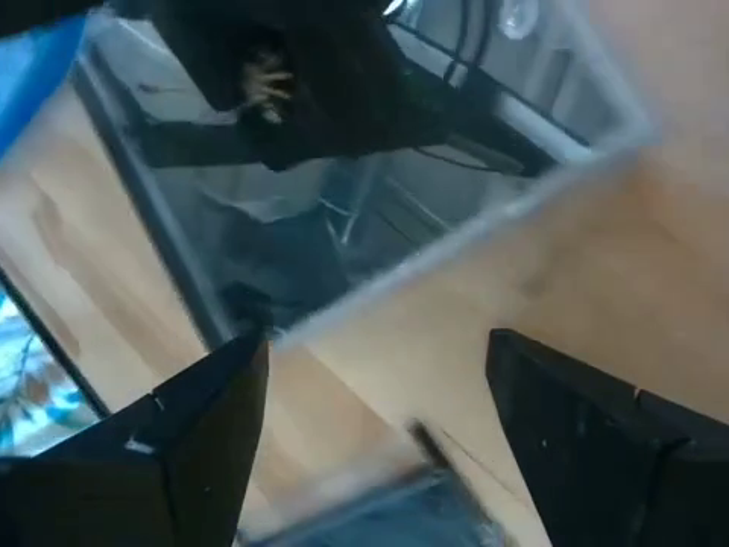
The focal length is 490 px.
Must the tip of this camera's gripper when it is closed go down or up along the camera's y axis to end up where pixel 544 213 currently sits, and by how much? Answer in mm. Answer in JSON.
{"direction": "up", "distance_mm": 30}

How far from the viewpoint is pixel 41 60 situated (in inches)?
7.18

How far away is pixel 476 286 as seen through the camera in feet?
0.34

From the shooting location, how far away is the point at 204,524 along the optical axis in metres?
0.07

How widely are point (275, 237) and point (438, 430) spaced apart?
0.07 metres

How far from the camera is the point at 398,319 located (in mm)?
118

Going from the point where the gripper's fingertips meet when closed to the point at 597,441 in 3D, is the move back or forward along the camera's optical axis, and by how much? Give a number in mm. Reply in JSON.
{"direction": "back", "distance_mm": 37}

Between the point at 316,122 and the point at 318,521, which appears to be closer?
the point at 316,122

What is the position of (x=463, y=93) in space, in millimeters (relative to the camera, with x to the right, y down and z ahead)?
(19, -35, 96)

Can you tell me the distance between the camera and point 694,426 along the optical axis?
65mm

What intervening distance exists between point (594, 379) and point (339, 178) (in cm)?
7.1

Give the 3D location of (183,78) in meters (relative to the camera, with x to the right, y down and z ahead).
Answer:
(-0.054, -0.058, 0.144)

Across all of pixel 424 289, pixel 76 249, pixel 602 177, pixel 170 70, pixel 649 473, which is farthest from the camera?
pixel 76 249

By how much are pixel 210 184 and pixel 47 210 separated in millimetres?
134

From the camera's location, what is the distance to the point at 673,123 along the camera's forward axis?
2.95 inches

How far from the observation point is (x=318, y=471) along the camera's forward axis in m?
0.15

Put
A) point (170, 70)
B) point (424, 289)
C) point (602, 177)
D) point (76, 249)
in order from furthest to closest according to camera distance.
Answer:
point (76, 249) > point (170, 70) > point (424, 289) > point (602, 177)

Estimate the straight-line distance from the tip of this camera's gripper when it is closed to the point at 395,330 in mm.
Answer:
11

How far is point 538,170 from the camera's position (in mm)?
91

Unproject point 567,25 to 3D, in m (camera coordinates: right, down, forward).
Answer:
(0.033, -0.041, 0.081)

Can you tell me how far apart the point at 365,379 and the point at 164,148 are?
10.1 cm

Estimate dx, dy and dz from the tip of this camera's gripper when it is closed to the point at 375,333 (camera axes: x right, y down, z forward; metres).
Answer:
(-0.003, -0.004, 0.014)

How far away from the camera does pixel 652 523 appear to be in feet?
0.21

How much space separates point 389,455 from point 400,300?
0.04 metres

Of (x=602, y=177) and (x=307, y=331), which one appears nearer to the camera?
(x=602, y=177)

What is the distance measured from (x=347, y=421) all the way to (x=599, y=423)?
77mm

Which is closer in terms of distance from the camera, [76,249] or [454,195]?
[454,195]
